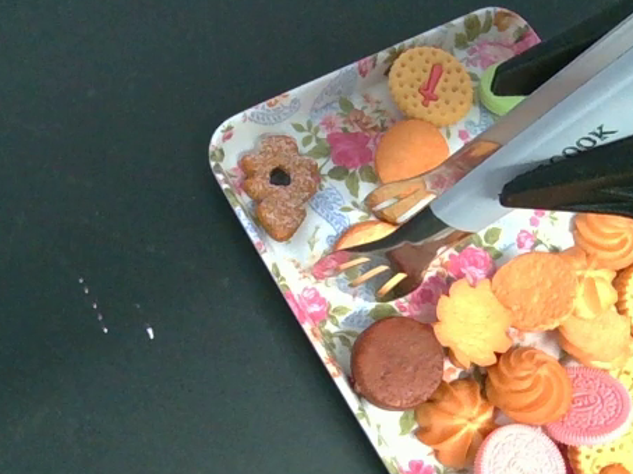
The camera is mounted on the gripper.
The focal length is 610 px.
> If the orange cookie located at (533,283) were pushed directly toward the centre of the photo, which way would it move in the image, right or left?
left
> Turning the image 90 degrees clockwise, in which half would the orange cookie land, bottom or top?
bottom
